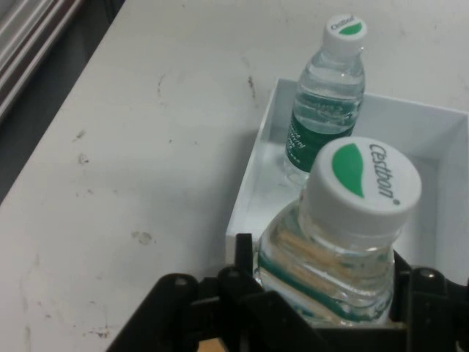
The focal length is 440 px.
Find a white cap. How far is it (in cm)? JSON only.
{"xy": [346, 31], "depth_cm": 32.6}
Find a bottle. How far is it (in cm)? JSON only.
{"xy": [331, 83], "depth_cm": 35.6}
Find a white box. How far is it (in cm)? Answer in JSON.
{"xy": [430, 133], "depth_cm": 45.9}
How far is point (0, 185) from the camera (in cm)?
71.8
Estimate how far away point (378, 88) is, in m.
0.555
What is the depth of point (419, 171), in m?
0.478
